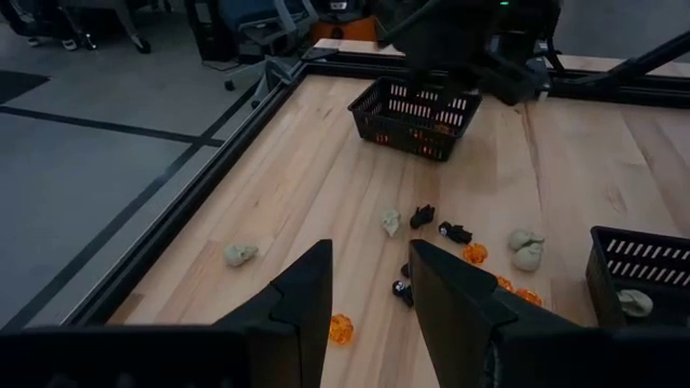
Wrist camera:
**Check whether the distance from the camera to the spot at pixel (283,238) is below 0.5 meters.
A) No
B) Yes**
B) Yes

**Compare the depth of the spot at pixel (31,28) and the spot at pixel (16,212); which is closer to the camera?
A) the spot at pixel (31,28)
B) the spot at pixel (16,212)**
B) the spot at pixel (16,212)

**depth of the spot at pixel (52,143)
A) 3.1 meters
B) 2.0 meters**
B) 2.0 meters

